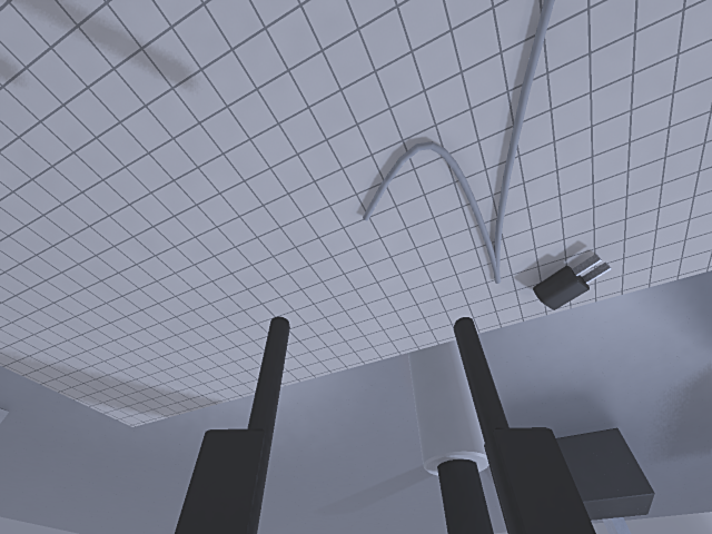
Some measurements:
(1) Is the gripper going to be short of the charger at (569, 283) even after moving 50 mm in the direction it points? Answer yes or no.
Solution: yes
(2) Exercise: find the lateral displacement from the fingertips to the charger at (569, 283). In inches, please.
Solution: It comes to 5.6 in to the right.
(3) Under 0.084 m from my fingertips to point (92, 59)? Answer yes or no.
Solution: no
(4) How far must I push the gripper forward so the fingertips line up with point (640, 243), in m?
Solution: Approximately 0.092 m.
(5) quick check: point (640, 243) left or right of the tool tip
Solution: From what I can see, right.
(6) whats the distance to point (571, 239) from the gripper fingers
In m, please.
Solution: The gap is 0.170 m.
